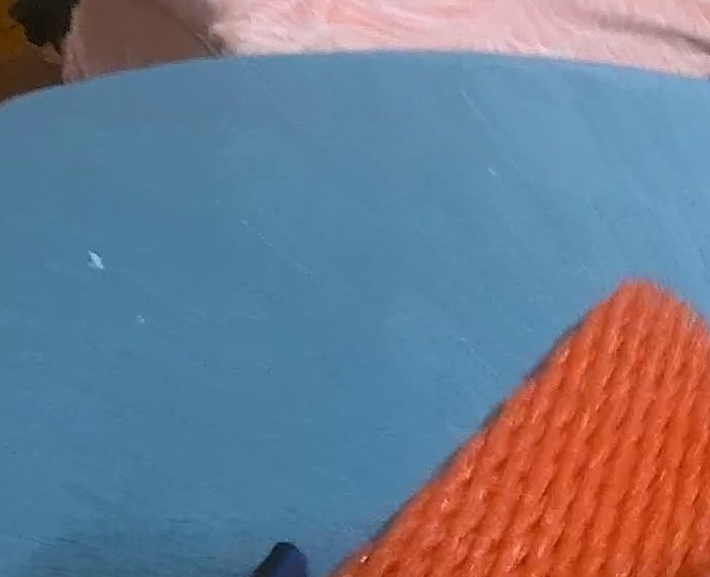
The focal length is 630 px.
Tell me: the blue-covered table located at (213, 295) or the spot at (153, 93), which is nearer the camera?

the blue-covered table located at (213, 295)

Give the depth of the spot at (448, 5) relative to the camera. A rough figure will do.

499 mm

Need to know the nearer one: the spot at (241, 381) or the spot at (550, 192).

the spot at (241, 381)

Depth ordering question: the spot at (530, 353) in front of the spot at (556, 561) relative to the camera? True or false?

false

Is the spot at (336, 418) at less than 90 mm from the camera? True or false?

false

Between the blue-covered table located at (213, 295) and the spot at (530, 353), what's the distance? A rough figure will do.

101 mm

